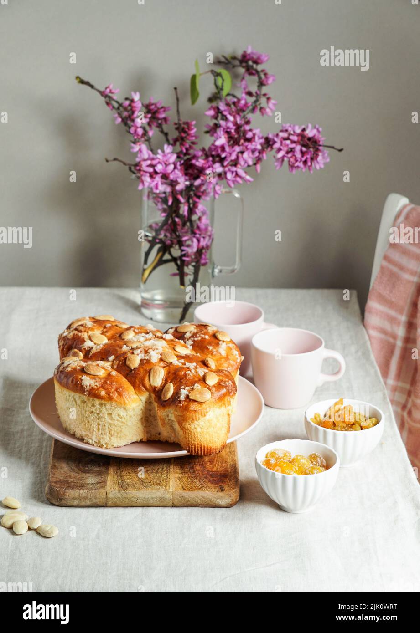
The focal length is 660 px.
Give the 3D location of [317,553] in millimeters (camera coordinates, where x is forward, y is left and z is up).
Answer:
(741, -120, -265)

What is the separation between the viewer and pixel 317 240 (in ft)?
5.55

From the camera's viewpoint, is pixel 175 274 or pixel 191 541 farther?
pixel 175 274

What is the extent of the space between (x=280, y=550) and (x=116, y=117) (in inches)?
37.1

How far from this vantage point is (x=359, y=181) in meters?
1.64

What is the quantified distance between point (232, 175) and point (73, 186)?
20.6 inches

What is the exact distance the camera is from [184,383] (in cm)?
84

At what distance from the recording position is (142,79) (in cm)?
155

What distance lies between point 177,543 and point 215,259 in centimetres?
104

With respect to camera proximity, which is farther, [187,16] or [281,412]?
[187,16]

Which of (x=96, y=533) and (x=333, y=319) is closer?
(x=96, y=533)

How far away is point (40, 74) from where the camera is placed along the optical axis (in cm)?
154

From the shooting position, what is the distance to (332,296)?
5.08 ft

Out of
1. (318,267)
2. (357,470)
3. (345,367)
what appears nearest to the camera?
(357,470)

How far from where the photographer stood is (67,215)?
1.66 meters

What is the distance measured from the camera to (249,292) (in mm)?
1574

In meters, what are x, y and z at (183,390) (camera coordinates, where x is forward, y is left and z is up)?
(0.83, 0.03, -0.09)

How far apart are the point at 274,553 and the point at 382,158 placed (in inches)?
45.5

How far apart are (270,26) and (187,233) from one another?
1.82 ft

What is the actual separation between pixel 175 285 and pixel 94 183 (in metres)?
0.40

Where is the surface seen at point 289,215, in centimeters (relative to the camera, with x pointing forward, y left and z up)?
(167, -20, 25)

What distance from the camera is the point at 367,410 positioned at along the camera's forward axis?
94 centimetres
